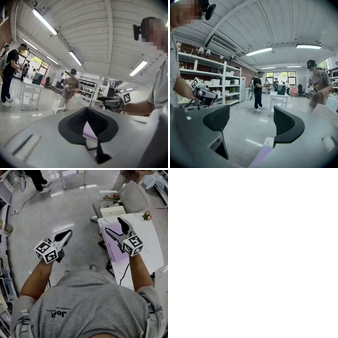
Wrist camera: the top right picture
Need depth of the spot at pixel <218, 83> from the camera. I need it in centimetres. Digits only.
158.9

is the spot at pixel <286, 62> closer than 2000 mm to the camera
No

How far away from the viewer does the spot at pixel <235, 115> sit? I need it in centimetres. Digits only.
152.1

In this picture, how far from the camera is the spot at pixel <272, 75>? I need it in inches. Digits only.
224.4

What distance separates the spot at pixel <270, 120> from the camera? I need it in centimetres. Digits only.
138.8

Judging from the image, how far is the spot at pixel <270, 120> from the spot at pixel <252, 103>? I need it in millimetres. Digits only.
1593

